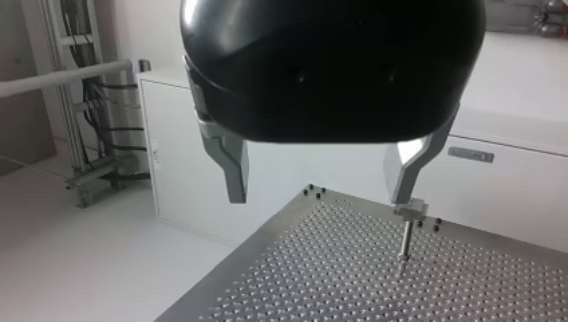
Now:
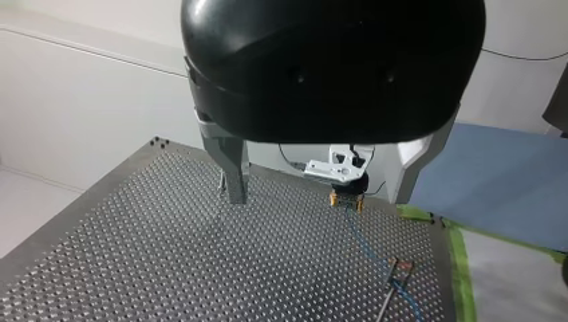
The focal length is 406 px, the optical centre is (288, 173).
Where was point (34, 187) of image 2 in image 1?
[186, 240]
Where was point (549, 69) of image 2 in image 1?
out of view
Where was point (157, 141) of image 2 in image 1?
[311, 190]
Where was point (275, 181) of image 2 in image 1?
[482, 246]
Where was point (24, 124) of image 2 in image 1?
[179, 176]
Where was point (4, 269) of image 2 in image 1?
out of view
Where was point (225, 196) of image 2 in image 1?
[412, 268]
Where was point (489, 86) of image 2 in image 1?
out of view
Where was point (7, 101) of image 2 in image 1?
[165, 154]
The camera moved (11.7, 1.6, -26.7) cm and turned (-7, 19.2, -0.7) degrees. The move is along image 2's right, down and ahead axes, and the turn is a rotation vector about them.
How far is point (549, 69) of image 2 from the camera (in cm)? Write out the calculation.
Match in image 1: out of view, so can't triangulate
Depth by eye ≈ 140.8 cm
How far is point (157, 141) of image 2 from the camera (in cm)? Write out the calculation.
Match in image 1: (311, 190)
Lens distortion: small
Without the rotation = (311, 190) rotated by (7, -19.2, 0.7) degrees = (172, 139)
Disparity in x = 172 − 157 = 15 px
Pixels from centre = 172 − 288 = -116 px
Depth = (focal length × move right − pixels from centre × move ahead) / disparity = (406 × 11.7 − (-116) × (-26.7)) / 15 = (4750.2 − 3097.2) / 15 = 1653 / 15 = 110.2 cm
